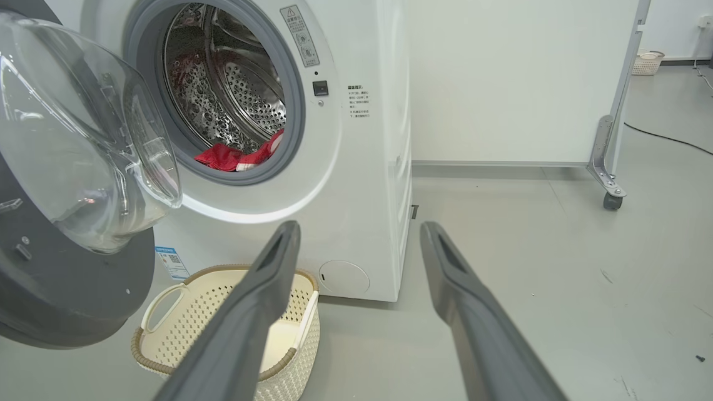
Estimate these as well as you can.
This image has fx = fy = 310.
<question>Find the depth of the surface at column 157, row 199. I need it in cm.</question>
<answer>34.2 cm</answer>
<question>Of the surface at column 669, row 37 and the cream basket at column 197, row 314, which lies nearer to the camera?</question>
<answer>the cream basket at column 197, row 314</answer>
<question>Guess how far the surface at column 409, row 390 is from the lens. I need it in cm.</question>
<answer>49.4 cm</answer>
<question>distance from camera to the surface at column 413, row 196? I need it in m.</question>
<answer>1.015 m</answer>
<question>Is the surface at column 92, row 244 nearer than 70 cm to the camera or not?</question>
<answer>yep</answer>
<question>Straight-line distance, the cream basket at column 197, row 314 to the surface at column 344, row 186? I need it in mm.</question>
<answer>388 mm</answer>
